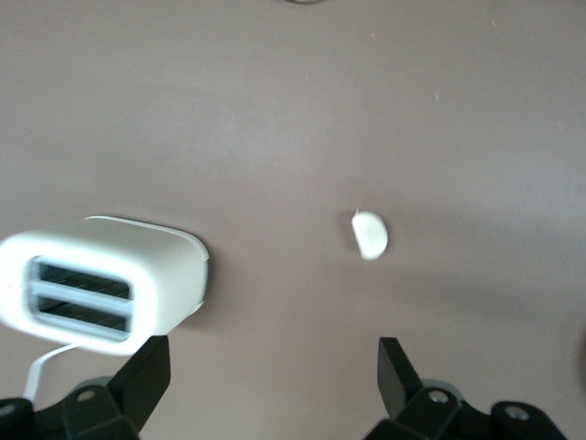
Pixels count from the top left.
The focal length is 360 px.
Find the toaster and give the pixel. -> (106, 286)
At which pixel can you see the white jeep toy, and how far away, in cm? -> Not visible.
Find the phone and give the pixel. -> Not in view.
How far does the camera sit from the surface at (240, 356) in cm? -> 57.5 centimetres.
